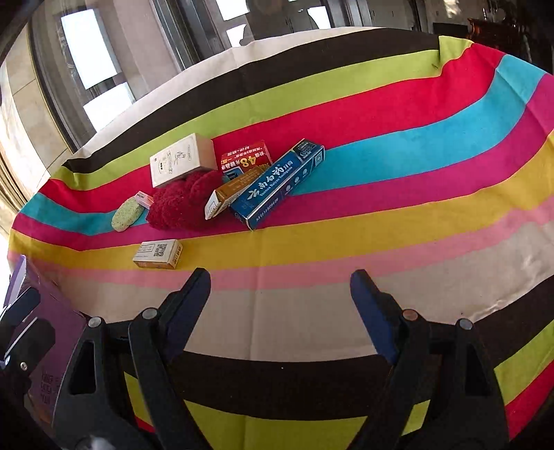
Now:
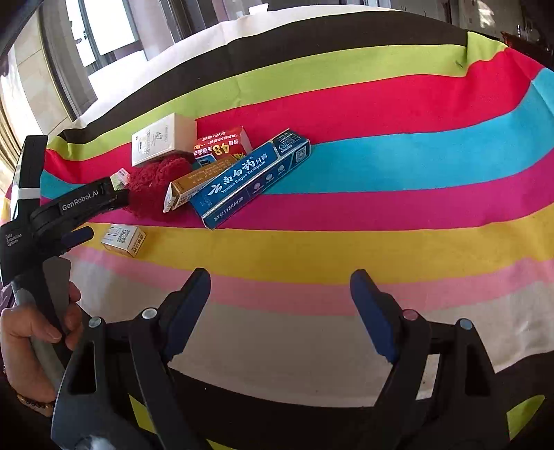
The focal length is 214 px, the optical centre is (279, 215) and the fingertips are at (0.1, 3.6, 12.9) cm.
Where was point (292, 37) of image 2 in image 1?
[298, 59]
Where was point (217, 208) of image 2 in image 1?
[258, 209]
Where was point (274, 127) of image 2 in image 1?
[289, 139]
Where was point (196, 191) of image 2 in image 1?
[235, 198]
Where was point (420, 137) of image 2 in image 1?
[413, 131]
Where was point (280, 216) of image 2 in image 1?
[312, 210]
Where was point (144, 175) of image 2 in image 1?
[173, 192]
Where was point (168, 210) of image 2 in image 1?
[210, 217]
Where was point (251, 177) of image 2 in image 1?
[283, 180]
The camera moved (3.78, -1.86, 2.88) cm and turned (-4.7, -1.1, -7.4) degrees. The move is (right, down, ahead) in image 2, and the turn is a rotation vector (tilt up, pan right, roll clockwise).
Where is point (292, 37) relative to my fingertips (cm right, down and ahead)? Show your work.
Match in image 1: (298, 59)
Lens distortion: too large to triangulate
Depth ≈ 16.5 cm
Right of the camera ≈ 1.4 cm
Down from the camera ≈ -18.6 cm
Offset = (right, down, depth) − fingertips = (1.4, -18.6, 16.5) − (0.1, 3.6, 12.9) = (1.3, -22.2, 3.6) cm
Is that point where the fingertips would close? no
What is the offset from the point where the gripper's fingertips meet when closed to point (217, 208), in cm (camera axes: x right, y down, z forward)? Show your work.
Match in image 1: (258, 209)
Lens distortion: small
Corrected for the turn = (258, 209) rotated by (4.7, 1.1, 7.4) degrees = (264, 189)
Parallax in x = 264 − 217 = 47 px
Pixels from centre = 264 − 279 = -15 px
Depth = (focal length × move right − pixels from centre × move ahead) ÷ parallax = (214 × 3.78 − (-15) × 2.88) ÷ 47 = (808.92 − (-43.2)) ÷ 47 = 852.12 ÷ 47 = 18.1 cm
Right of the camera ≈ -5.4 cm
Down from the camera ≈ -0.6 cm
Offset = (right, down, depth) − fingertips = (-5.4, -0.6, 18.1) − (0.1, 3.6, 12.9) = (-5.5, -4.2, 5.2) cm
Is that point where the fingertips would close? no
